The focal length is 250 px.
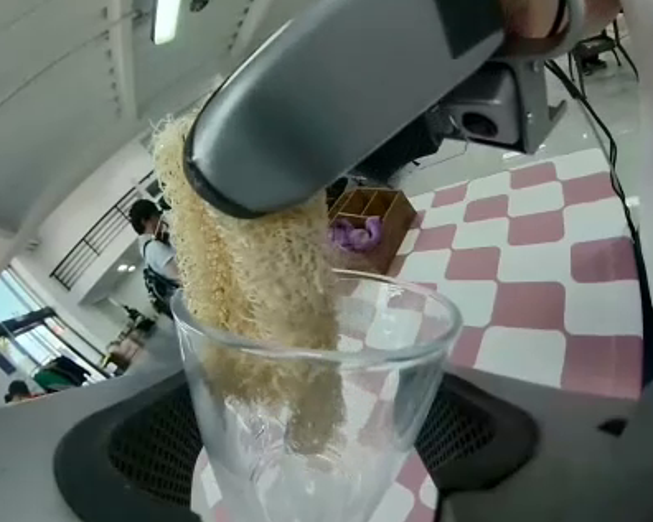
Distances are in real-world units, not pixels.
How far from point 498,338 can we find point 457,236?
0.212 metres

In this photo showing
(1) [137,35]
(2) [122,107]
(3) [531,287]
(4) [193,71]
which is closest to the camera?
(3) [531,287]

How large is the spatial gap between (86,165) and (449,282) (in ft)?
11.802

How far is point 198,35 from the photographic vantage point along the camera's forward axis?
6.718 ft

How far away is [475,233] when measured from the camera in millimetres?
395

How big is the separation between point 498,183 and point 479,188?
0.042 m

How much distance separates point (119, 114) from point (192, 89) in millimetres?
1064

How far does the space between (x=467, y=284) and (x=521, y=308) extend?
0.298 ft

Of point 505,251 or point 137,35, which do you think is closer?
point 505,251

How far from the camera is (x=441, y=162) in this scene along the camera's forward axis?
253.1 cm

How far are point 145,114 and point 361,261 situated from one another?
357.2 cm

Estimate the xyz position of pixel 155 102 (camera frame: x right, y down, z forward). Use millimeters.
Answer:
(-2224, -2061, 2454)

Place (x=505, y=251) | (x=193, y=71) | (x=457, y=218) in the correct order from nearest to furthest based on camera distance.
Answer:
(x=505, y=251), (x=457, y=218), (x=193, y=71)

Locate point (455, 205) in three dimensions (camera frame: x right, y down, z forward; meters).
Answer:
(0.271, -0.114, 0.481)

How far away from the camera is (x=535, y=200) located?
1.112 ft

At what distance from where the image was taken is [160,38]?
131.0cm

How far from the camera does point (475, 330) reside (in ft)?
0.955

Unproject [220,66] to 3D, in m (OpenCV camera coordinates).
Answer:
(-1.558, -2.894, 2.871)

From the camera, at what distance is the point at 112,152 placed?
87.46 inches

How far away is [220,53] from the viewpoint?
2.768 m

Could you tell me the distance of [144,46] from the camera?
1567 millimetres

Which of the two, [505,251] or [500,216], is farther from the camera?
[500,216]

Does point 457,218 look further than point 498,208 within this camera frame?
Yes
